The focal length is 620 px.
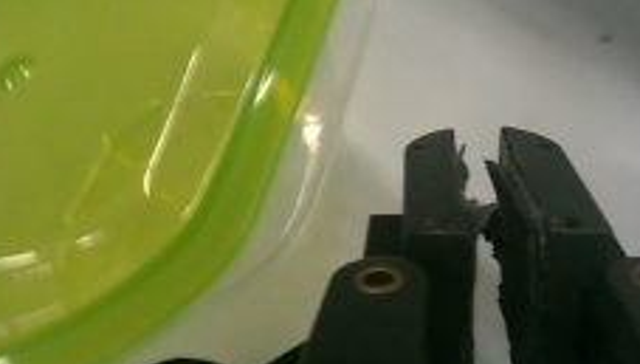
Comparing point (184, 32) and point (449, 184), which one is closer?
point (449, 184)

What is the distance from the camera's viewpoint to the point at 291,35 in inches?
6.22

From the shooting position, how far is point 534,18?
148 mm

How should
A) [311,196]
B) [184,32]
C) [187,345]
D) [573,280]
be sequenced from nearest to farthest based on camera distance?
1. [573,280]
2. [187,345]
3. [311,196]
4. [184,32]

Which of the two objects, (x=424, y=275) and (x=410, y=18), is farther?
(x=410, y=18)

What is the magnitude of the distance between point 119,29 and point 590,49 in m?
0.13

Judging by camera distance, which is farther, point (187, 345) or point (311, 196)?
point (311, 196)

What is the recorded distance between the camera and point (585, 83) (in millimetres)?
135

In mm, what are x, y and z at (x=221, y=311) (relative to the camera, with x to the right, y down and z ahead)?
(-19, 27, 133)

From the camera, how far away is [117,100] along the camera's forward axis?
0.544 feet

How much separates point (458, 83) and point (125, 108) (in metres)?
0.08

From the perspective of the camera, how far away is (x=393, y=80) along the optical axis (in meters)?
0.15

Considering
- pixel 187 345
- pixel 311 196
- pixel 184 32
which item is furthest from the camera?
pixel 184 32

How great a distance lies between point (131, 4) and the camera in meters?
0.18

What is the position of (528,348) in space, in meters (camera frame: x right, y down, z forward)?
(0.026, 0.021, 0.075)

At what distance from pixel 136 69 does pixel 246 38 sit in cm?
3.0

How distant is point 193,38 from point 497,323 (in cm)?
11.1

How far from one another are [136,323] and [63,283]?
0.02 metres

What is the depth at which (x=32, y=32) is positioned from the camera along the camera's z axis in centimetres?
18.7

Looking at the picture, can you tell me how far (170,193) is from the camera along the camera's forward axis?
0.14 metres

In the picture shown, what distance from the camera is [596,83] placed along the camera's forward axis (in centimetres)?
13.4

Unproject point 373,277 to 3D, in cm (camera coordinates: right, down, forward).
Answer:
(0.7, 1.1, 7.4)
